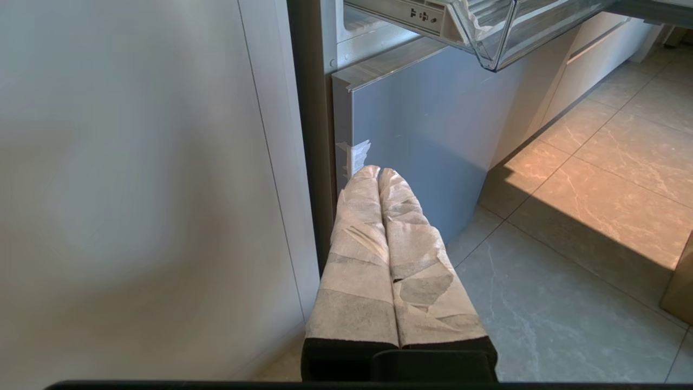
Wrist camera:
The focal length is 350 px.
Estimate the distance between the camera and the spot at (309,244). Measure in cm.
The camera is 79.8 centimetres from the spot at (309,244).
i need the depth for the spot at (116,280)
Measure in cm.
The depth is 49.6 centimetres.
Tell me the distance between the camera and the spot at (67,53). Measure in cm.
That's 32.9 centimetres.
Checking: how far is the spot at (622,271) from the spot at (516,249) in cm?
Around 34.2 centimetres.
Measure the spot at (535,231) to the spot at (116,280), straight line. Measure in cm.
Best guess: 131.4 centimetres.
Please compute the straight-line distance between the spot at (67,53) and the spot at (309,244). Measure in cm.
My estimate is 55.4 centimetres.
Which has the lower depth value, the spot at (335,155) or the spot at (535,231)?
Closer: the spot at (335,155)
